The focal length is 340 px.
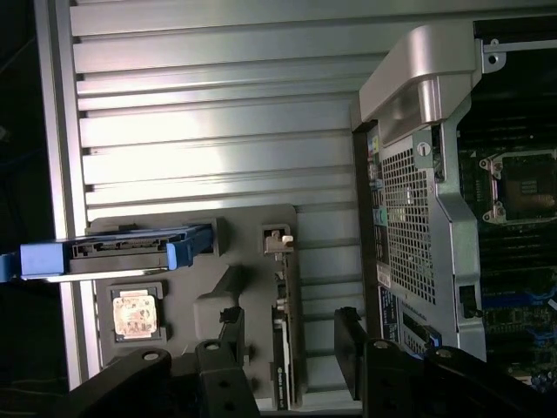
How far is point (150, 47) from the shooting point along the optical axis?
367mm

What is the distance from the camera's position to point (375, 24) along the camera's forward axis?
14.37 inches

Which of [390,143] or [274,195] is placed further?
[274,195]

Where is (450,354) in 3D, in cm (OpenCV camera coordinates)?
(5.0, 4.1, 9.7)

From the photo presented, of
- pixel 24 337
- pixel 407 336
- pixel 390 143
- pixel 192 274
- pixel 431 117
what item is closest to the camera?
pixel 431 117

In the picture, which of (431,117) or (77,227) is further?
(77,227)

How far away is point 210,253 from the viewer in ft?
1.077

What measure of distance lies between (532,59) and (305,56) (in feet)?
0.687

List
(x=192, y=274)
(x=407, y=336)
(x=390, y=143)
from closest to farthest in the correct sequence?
(x=390, y=143) → (x=407, y=336) → (x=192, y=274)

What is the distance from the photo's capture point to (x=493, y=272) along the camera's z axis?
0.356m

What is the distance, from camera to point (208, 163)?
0.370m

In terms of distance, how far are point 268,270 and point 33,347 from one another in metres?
1.255

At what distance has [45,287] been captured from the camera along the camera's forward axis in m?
1.180

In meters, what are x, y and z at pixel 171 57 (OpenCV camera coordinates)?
(-0.115, -0.169, 0.367)

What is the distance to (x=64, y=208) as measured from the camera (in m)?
0.367

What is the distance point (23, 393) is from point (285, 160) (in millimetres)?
1424

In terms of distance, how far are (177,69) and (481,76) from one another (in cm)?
29.2

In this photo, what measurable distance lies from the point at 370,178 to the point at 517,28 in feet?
0.555

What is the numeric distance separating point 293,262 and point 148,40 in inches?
11.25

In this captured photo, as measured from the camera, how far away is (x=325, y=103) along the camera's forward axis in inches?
14.51

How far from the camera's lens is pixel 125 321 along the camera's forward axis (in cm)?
34.8

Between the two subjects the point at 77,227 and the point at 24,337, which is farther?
the point at 24,337

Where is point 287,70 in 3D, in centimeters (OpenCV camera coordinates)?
(1.1, -15.3, 36.8)
